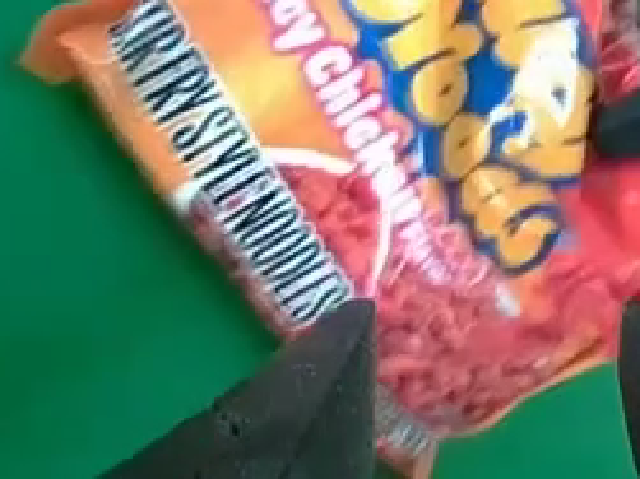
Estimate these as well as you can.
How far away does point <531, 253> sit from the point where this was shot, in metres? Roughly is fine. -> 0.16
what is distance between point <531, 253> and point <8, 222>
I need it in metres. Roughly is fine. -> 0.10
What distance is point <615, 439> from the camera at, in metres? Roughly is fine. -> 0.26
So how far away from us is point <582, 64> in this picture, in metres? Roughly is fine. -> 0.16
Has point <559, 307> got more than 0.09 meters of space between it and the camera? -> Yes
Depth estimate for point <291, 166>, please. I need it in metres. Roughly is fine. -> 0.16
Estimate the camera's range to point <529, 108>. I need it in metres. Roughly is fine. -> 0.16
